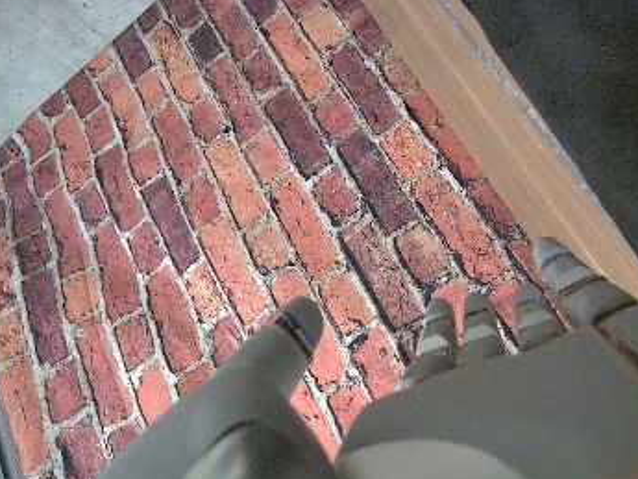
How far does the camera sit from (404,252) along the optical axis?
62.3 centimetres

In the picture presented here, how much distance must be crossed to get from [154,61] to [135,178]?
243 mm

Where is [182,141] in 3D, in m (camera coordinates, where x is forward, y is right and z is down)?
(0.871, -0.245, -0.169)

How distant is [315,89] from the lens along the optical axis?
0.776 meters

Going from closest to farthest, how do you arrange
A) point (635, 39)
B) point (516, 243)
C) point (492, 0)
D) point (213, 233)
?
point (635, 39) → point (492, 0) → point (516, 243) → point (213, 233)

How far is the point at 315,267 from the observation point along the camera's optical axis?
2.209 ft

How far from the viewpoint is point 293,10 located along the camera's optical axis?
84.8 centimetres

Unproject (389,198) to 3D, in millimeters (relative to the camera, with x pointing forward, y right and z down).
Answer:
(659, 117, -60)

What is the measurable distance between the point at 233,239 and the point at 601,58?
63.4 centimetres

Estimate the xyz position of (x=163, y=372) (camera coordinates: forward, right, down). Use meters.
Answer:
(0.736, -0.239, 0.200)

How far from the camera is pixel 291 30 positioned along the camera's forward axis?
32.94 inches

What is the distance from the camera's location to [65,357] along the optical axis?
2.658 ft

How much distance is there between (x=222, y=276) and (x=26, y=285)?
0.398 meters

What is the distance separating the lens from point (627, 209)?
221 mm

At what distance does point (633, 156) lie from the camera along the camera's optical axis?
19.7 cm

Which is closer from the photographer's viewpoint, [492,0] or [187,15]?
[492,0]

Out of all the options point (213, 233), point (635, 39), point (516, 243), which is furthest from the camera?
point (213, 233)

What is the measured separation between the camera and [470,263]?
0.576 m

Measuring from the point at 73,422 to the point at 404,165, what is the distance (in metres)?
0.655

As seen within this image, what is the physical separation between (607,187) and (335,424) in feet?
1.596

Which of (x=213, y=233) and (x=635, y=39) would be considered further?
(x=213, y=233)

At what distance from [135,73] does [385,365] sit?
77.5 centimetres
